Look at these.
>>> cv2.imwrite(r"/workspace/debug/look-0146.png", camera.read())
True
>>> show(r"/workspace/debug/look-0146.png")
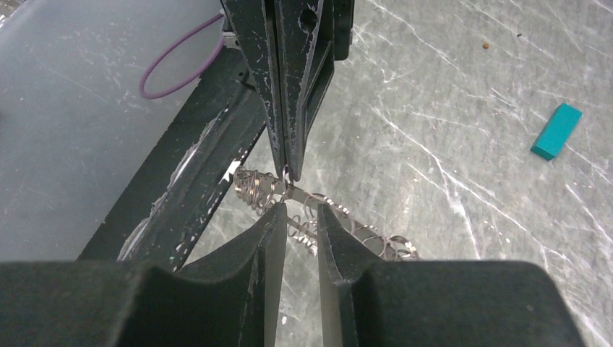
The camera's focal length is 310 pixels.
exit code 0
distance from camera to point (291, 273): 13.9 inches
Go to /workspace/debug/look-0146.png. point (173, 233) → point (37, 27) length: 17.6 inches
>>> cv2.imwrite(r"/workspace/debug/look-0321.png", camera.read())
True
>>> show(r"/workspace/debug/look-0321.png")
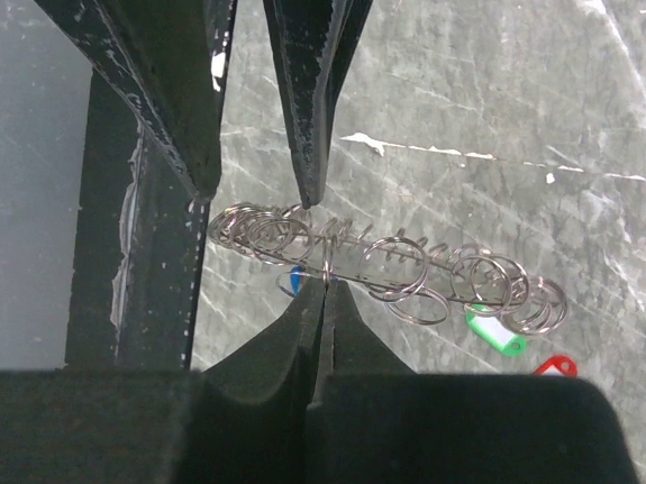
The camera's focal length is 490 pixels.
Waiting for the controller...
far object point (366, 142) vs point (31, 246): Point (31, 246)
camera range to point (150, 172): 16.1 inches
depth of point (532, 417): 1.2 inches
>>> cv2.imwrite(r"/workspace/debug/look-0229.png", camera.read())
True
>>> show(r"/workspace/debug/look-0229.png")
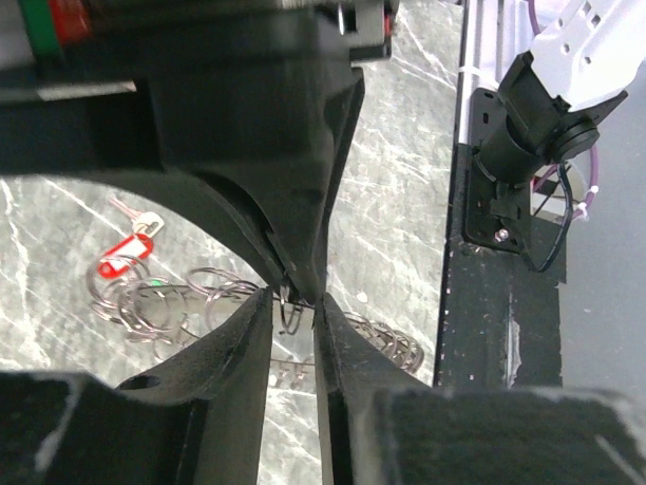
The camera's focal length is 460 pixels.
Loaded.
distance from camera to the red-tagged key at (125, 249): 14.8 inches
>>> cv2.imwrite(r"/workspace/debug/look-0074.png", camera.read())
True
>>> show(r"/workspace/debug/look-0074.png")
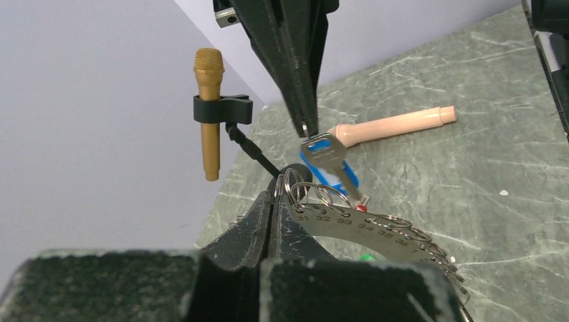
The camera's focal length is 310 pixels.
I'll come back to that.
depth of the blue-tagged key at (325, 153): 7.2 inches
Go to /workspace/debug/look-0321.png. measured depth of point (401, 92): 14.1 inches
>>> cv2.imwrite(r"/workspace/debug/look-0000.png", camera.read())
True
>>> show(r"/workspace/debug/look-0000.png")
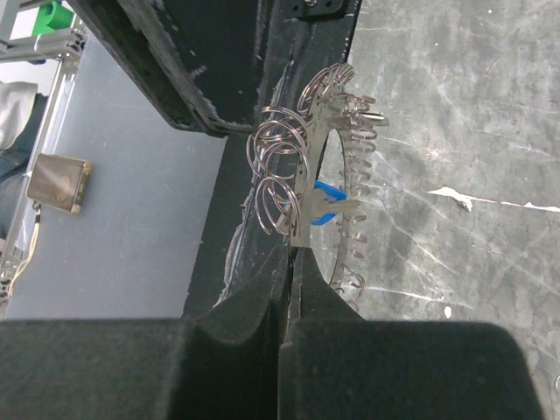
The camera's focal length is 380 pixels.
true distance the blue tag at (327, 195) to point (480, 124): 7.0 inches
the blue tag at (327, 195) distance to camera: 6.5 inches
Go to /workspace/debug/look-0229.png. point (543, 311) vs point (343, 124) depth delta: 11.6 inches
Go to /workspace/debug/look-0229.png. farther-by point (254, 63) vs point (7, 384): 1.0 inches
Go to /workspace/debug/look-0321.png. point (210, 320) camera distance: 16.2 inches
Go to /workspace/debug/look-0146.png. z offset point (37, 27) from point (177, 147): 3.9 inches
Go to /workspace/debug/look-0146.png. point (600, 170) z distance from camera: 14.6 inches
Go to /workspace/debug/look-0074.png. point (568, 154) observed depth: 14.2 inches
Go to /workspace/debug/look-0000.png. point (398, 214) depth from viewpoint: 11.7 inches
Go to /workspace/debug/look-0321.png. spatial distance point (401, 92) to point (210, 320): 9.4 inches
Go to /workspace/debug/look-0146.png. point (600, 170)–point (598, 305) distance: 6.1 inches
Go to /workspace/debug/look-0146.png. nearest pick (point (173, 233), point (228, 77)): Point (173, 233)
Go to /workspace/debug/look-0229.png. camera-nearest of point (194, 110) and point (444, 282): Point (194, 110)
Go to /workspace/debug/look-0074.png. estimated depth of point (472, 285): 13.3 inches
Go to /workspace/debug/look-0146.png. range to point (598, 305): 12.7 inches
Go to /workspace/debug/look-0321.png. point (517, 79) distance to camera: 13.2 inches
